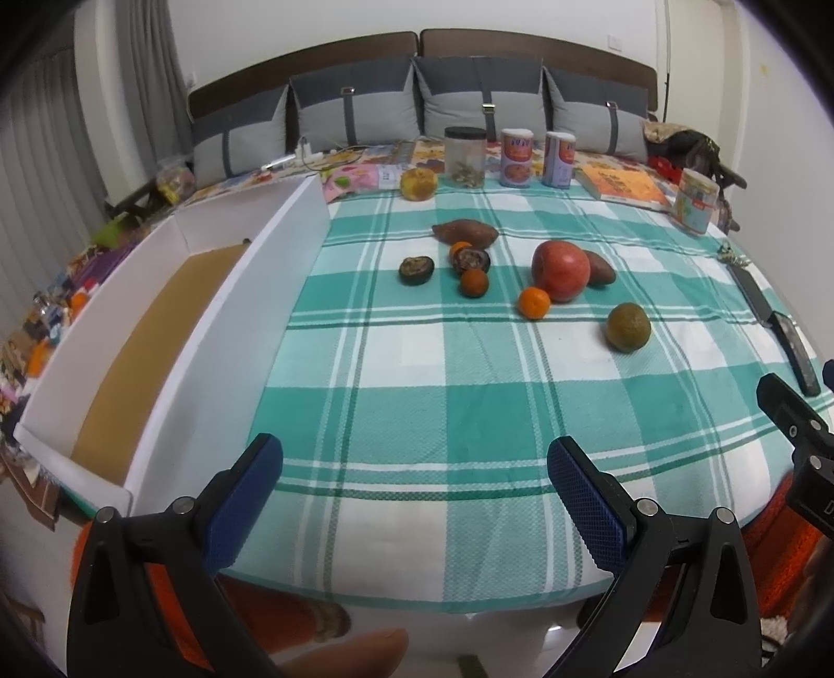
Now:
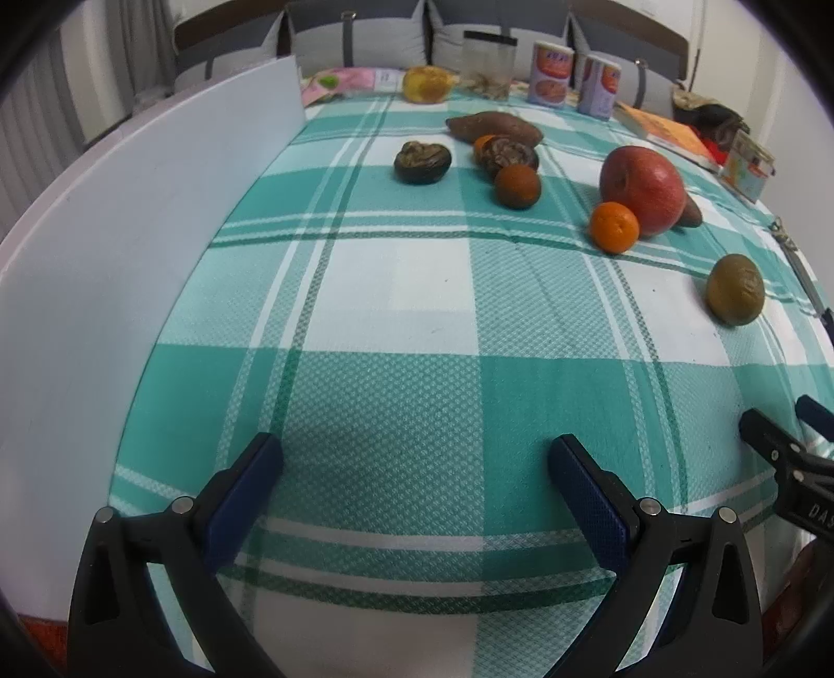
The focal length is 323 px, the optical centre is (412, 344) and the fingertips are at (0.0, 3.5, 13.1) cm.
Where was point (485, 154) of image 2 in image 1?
[454, 261]
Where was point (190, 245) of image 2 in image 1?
[275, 329]
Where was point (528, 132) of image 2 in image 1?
[486, 233]
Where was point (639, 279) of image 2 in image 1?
[550, 333]
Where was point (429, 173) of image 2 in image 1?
[420, 277]
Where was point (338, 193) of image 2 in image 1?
[365, 293]
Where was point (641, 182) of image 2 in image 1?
[551, 270]
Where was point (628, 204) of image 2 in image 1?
[543, 286]
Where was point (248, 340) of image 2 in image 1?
[327, 384]
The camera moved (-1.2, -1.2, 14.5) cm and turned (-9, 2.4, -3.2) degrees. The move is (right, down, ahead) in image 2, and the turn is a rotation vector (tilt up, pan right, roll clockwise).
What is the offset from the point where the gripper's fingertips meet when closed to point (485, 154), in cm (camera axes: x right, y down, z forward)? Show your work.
Same point in image 1: (454, 261)
Lens distortion: too large to triangulate
Estimated depth: about 19.9 cm
Right of the camera: about 5.2 cm
Down from the camera: about -13.7 cm
From the fingertips = (right, down, depth) - fingertips = (5.2, -13.7, 19.9) - (0.0, 3.5, 13.1) = (5.2, -17.2, 6.8) cm
If I closed now, would that point be between the fingertips? no
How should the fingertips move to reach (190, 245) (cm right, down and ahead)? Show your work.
Same point in image 1: (275, 329)
Lens distortion: too large to triangulate
Estimated depth: about 16.3 cm
Right of the camera: about -14.2 cm
Down from the camera: about -6.3 cm
From the fingertips = (right, down, depth) - fingertips = (-14.2, -6.3, 16.3) - (0.0, 3.5, 13.1) = (-14.2, -9.8, 3.2) cm
If I closed now, would that point be between the fingertips? no
